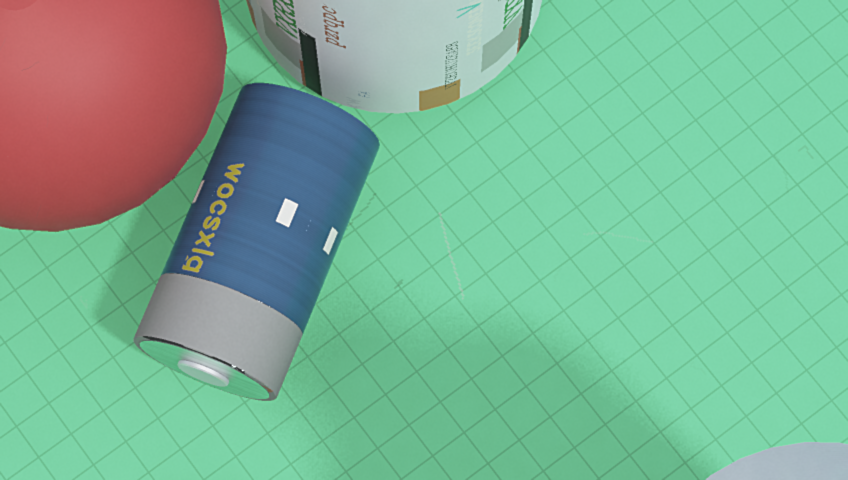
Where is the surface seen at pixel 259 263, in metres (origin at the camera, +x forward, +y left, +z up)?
(0.496, 0.034, -0.005)

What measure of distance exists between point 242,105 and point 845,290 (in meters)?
0.140

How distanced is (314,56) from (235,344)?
0.066 m

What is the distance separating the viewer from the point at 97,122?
0.475 m

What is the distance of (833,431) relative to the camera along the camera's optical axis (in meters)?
0.519

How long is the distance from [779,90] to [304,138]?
11.3 centimetres

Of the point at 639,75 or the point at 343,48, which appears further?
the point at 639,75

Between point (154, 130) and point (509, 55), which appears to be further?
point (509, 55)

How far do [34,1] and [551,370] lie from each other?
0.140 metres

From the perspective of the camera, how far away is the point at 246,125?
507mm

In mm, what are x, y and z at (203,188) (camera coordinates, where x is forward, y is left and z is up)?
(508, 47, 11)

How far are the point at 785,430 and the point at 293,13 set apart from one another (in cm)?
14.0

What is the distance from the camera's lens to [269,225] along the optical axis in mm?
498

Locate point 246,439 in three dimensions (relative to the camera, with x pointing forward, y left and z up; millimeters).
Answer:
(518, 39, -43)

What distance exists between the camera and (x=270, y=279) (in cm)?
49.6

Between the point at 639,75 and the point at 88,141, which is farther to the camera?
the point at 639,75

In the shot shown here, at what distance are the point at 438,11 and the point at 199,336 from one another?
0.083 meters

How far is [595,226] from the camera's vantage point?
532mm

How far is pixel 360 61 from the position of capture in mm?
504

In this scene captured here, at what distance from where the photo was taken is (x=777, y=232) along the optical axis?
532 mm

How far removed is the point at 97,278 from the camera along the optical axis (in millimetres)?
528
